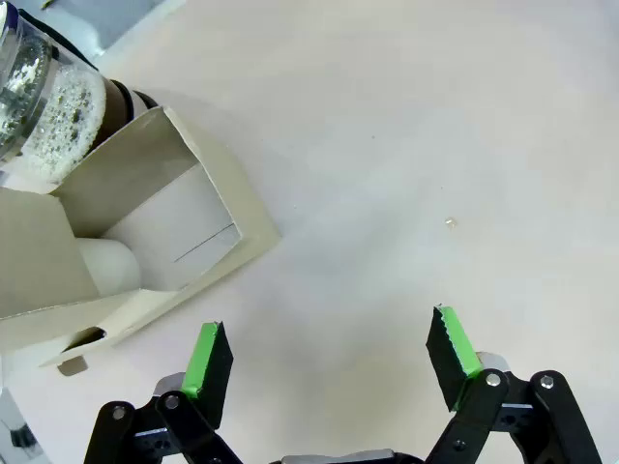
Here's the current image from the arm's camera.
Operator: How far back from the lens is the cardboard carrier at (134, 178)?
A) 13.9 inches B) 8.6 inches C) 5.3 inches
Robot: B
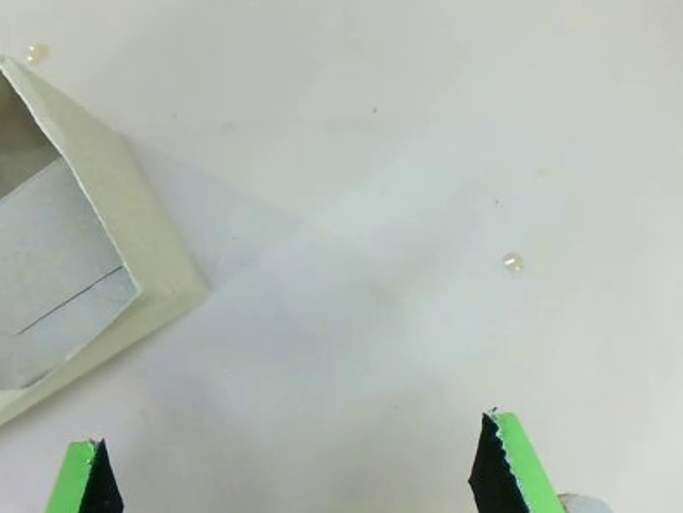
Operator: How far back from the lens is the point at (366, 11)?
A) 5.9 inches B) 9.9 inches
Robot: B
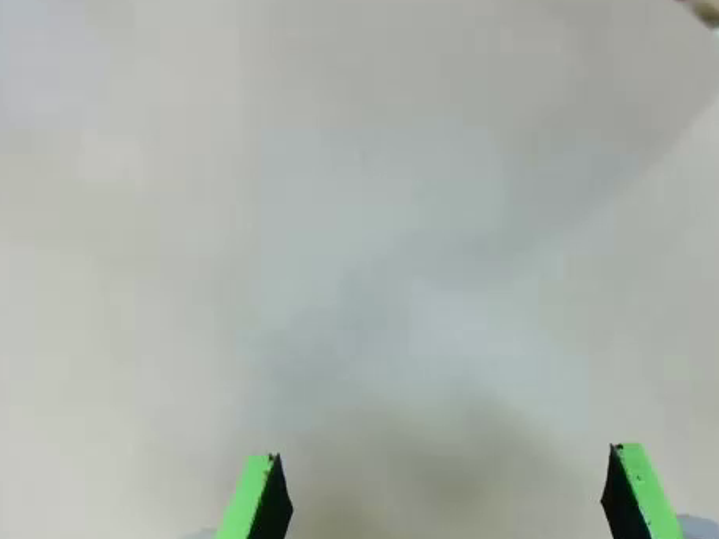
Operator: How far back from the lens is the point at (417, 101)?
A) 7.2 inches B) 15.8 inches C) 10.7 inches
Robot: C
